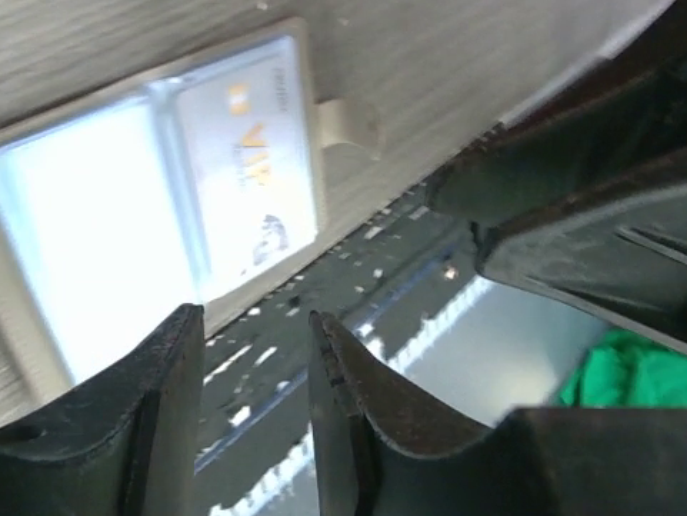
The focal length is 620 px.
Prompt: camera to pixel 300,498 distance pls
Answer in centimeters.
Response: The depth is 37.9 centimeters.

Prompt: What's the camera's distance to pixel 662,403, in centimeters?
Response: 78.1 centimeters, roughly.

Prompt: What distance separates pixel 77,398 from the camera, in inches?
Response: About 3.3 inches from the camera.

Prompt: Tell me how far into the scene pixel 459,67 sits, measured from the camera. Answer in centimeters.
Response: Maybe 36.0 centimeters.

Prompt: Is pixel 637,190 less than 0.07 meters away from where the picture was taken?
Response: no

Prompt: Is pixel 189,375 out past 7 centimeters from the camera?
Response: yes

